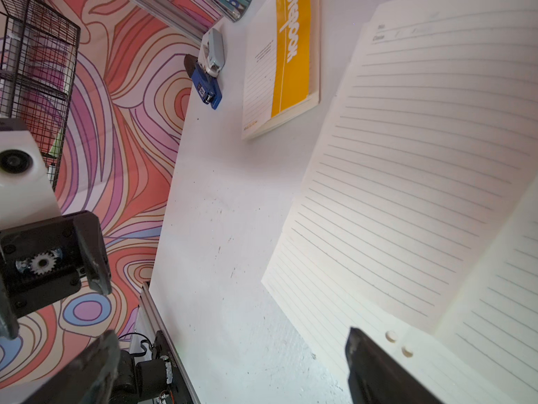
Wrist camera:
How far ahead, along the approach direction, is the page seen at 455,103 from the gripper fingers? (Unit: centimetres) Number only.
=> 12.7
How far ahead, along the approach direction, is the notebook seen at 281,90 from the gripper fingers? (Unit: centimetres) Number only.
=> 29.3
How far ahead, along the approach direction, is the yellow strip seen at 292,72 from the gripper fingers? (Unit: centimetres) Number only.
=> 28.4
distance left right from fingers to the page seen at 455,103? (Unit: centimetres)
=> 16.3 right
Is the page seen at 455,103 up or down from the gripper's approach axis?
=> up
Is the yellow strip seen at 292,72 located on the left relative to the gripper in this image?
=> No.
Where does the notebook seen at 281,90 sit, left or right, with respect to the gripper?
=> right
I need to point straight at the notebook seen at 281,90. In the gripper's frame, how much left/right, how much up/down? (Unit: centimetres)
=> 6.1 right, 8.0 up
